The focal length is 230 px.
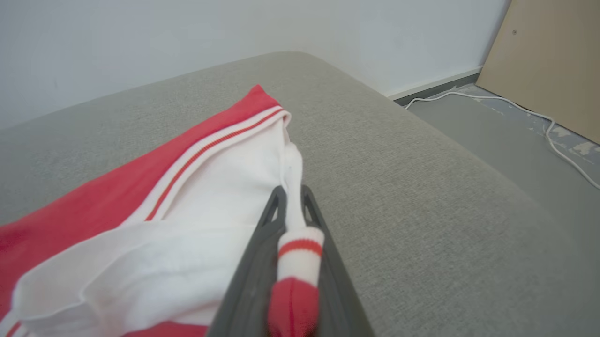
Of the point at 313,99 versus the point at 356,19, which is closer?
the point at 313,99

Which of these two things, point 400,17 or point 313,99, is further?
point 400,17

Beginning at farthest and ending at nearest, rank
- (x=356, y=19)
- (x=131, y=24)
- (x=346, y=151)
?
(x=356, y=19)
(x=131, y=24)
(x=346, y=151)

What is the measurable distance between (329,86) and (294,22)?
13.10 inches

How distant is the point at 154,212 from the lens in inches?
5.58

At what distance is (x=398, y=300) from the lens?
11.1cm

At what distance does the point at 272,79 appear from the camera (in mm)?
255

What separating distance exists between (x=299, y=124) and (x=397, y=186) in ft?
0.305

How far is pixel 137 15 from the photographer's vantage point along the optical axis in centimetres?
38.2

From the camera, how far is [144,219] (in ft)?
0.457

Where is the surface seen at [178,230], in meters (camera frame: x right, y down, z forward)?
(-0.069, 0.036, 0.133)

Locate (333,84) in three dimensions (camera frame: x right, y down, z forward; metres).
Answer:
(0.038, -0.088, 0.245)

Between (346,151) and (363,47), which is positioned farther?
(363,47)

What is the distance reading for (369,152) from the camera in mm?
172

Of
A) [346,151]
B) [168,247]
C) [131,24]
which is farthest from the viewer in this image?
[131,24]

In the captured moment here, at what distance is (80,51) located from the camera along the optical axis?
38.3 cm

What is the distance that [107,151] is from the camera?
0.179 metres

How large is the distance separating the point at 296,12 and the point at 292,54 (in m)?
0.227

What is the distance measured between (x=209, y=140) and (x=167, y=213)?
62mm

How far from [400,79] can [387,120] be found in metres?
0.607

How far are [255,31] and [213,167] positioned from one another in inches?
16.41

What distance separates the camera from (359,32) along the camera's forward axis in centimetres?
55.6

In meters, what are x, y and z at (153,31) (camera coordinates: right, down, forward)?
(-0.260, -0.246, 0.407)
